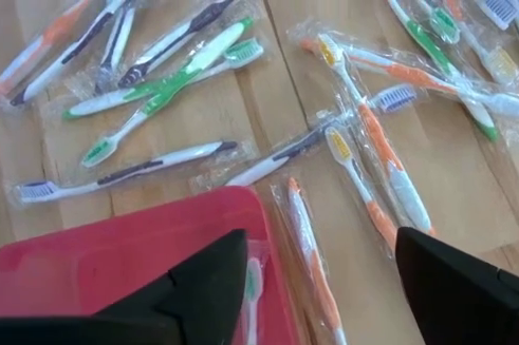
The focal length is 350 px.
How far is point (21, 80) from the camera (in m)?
0.302
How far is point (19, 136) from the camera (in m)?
0.300
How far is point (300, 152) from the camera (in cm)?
27.5
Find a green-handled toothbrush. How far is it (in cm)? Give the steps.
Location: (206, 57)
Endpoints: (84, 166), (248, 17)
Size in the image = √((248 - 84)² + (166 - 17)²) = 222 px
Actual size ≈ 18.5 cm
Depth = focal length × actual size / size in the image = 350 × 18.5 / 222 = 29.2 cm
